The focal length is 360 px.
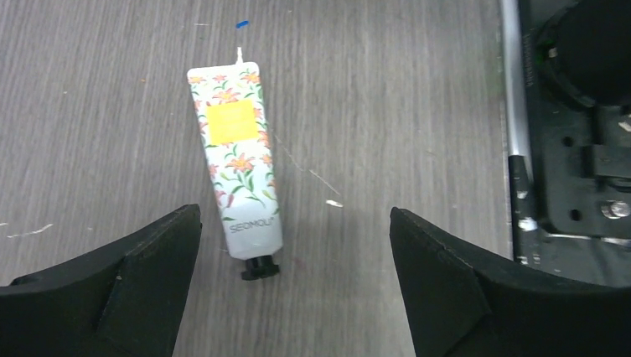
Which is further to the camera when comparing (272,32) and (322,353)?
(272,32)

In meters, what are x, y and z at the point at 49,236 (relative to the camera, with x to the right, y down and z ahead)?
(-0.130, 0.028, 0.170)

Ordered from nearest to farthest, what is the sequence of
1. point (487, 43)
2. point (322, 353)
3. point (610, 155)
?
point (322, 353) < point (610, 155) < point (487, 43)

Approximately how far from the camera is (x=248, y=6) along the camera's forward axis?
20.8 centimetres

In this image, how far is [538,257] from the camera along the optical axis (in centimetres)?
19.5

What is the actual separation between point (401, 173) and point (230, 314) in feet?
0.371

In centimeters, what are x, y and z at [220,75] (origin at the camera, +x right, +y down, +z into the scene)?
(-5.1, -5.6, 19.3)

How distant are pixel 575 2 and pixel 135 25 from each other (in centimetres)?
25.8

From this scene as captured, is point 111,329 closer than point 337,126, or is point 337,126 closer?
point 111,329

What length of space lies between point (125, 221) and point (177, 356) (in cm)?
6.9

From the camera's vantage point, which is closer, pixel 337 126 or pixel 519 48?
pixel 337 126

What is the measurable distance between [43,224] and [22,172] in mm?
30

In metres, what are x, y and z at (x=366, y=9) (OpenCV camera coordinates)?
(0.030, -0.101, 0.216)

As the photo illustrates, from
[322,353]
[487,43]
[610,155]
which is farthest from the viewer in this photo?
[487,43]

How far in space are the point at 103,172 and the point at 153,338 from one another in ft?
0.361

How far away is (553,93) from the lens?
20.5cm

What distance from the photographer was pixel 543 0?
220mm

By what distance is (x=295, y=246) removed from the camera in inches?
7.20

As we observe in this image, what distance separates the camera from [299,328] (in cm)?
17.5

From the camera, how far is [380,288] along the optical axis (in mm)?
184

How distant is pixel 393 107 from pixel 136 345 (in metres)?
0.166

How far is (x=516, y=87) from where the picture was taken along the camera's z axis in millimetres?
216

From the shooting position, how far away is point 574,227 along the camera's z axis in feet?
0.630
